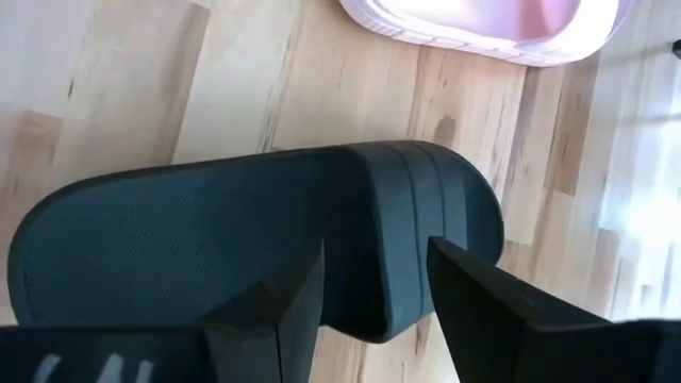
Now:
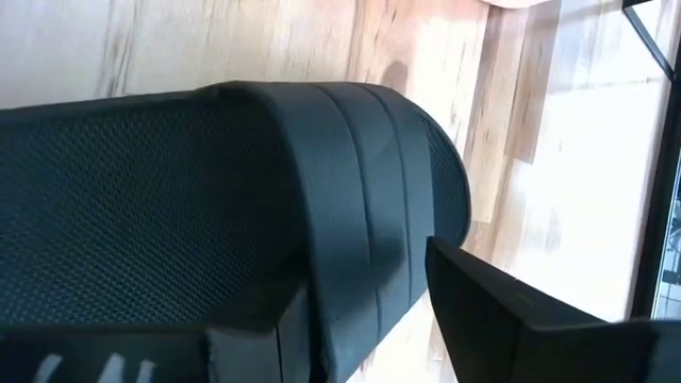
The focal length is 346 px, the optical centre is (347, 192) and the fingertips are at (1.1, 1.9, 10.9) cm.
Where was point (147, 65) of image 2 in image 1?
[285, 130]
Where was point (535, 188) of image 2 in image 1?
[577, 216]
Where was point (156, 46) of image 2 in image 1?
[291, 119]
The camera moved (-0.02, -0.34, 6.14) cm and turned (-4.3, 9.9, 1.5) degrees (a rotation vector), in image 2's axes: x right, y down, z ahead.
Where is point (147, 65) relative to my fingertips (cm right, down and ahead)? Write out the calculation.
Same point in image 1: (285, 130)
Lens distortion: small
Corrected for the turn = (285, 130) rotated by (4.3, -9.9, -1.5) degrees = (217, 102)
Disparity in x = 217 - 147 = 70 px
Pixels from centre = 217 - 347 = -130 px
Depth = (focal length * move right - pixels from centre * move ahead) / disparity = (346 * (-0.02) - (-130) * 6.14) / 70 = (-6.92 - (-798.2)) / 70 = 791.28 / 70 = 11.3 cm
Right of the camera = (x - centre x) * depth / focal length = (147 - 347) * 11.3 / 346 = -6.5 cm
Down from the camera = (y - centre y) * depth / focal length = (65 - 192) * 11.3 / 346 = -4.1 cm
From the fingertips = (right, down, depth) - fingertips = (-6.5, -4.1, 11.3) - (1.1, 1.9, 10.9) = (-7.6, -6.0, 0.4) cm
Would closing now pinch that exact spot? no
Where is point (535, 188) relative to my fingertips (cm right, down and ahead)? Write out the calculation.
Same point in image 1: (577, 216)
Lens distortion: small
Corrected for the turn = (577, 216) rotated by (4.3, -9.9, -1.5) degrees = (499, 184)
Disparity in x = 499 - 535 = -36 px
Pixels from centre = 499 - 347 = 152 px
Depth = (focal length * move right - pixels from centre * move ahead) / disparity = (346 * (-0.02) - 152 * 6.14) / (-36) = (-6.92 - 933.28) / (-36) = -940.2 / (-36) = 26.1 cm
Right of the camera = (x - centre x) * depth / focal length = (535 - 347) * 26.1 / 346 = 14.2 cm
Down from the camera = (y - centre y) * depth / focal length = (188 - 192) * 26.1 / 346 = -0.3 cm
From the fingertips = (right, down, depth) - fingertips = (14.2, -0.3, 26.1) - (1.1, 1.9, 10.9) = (13.1, -2.2, 15.2) cm
Would closing now pinch that exact spot? no
